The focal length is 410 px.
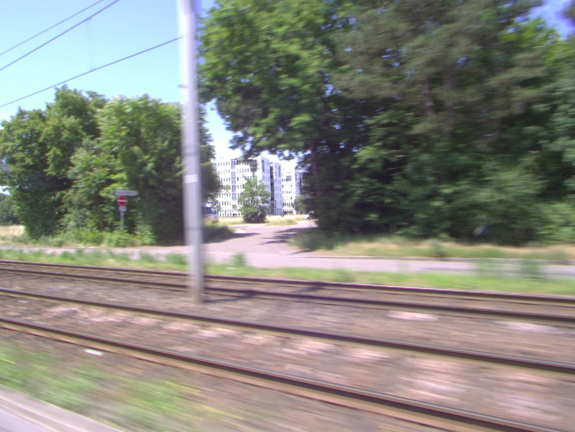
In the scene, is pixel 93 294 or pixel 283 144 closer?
pixel 93 294

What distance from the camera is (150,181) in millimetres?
23518

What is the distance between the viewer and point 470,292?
8086 mm

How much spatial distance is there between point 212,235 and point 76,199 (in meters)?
9.37

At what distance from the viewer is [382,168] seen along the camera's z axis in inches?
772

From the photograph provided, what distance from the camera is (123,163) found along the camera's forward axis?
25.9 m

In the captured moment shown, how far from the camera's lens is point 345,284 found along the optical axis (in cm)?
864

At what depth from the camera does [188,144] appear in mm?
7240

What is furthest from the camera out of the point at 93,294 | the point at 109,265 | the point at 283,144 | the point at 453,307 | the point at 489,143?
the point at 283,144

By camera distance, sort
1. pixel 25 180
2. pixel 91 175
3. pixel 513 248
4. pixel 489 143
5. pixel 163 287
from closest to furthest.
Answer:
1. pixel 163 287
2. pixel 513 248
3. pixel 489 143
4. pixel 91 175
5. pixel 25 180

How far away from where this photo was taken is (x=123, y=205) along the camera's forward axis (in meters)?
24.4

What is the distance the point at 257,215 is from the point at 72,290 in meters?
48.9

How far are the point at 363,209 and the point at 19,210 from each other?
90.7ft

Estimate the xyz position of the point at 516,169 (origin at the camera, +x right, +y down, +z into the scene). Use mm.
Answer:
(8490, -1664, 15897)

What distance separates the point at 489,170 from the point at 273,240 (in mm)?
13088

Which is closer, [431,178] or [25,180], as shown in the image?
[431,178]

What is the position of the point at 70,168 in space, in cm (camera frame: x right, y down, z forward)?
(-1583, -337, 2867)

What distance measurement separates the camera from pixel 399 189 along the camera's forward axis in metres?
17.4

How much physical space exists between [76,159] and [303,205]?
1580 cm

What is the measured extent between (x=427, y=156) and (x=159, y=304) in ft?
41.5

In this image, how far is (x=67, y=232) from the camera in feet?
91.6

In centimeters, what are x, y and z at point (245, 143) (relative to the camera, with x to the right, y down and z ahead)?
(-255, -416, 2443)

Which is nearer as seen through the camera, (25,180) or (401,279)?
(401,279)
